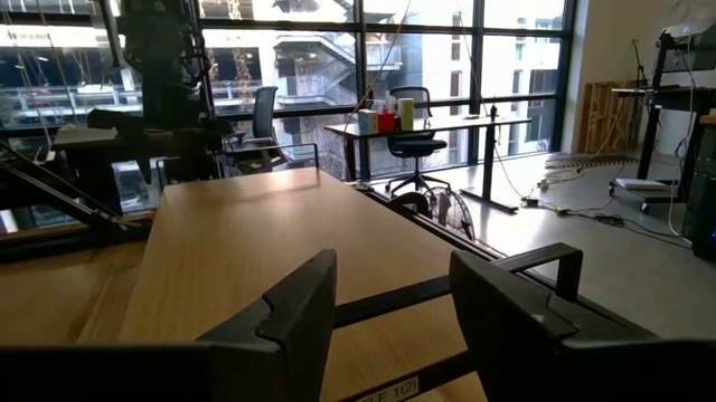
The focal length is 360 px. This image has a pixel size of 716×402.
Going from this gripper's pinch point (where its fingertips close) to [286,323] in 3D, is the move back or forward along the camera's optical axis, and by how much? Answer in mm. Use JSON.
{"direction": "back", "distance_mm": 46}

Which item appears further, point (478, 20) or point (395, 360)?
point (478, 20)

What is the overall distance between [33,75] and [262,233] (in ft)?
12.028

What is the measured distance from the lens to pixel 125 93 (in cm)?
302.2

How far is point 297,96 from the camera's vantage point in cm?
355.4

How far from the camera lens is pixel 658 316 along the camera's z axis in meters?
1.710

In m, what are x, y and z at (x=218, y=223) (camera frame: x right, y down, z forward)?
(-0.133, 0.020, 0.327)

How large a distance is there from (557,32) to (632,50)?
3.208 feet

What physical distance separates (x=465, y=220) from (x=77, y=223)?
1.850 m

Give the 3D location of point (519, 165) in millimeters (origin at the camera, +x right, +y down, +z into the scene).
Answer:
(1956, -461, 4598)

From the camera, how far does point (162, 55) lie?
18.52 inches

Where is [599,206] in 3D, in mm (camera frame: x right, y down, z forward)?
(2046, 35, 3160)

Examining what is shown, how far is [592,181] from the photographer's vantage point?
391.6 cm

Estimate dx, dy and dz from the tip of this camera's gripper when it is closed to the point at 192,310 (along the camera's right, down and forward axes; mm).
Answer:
(-106, 42, 91)

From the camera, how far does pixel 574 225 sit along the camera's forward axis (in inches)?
111.06

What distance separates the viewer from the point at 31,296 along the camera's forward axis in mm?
490

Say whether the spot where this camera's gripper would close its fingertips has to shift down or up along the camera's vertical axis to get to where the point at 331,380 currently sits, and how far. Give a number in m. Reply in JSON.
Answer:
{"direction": "down", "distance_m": 0.052}

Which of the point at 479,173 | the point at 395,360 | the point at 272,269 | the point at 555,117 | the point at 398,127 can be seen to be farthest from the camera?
the point at 555,117

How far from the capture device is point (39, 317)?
44.0cm

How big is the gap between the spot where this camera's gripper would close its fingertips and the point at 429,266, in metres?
0.123

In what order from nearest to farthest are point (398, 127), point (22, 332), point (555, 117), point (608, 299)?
point (22, 332) → point (608, 299) → point (398, 127) → point (555, 117)

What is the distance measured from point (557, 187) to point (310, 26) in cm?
296.8

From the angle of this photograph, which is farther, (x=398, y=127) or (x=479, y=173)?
(x=479, y=173)

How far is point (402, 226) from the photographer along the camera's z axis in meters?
0.295

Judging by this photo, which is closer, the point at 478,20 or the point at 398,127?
the point at 398,127

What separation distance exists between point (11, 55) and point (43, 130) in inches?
22.05

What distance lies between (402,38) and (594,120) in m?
2.848
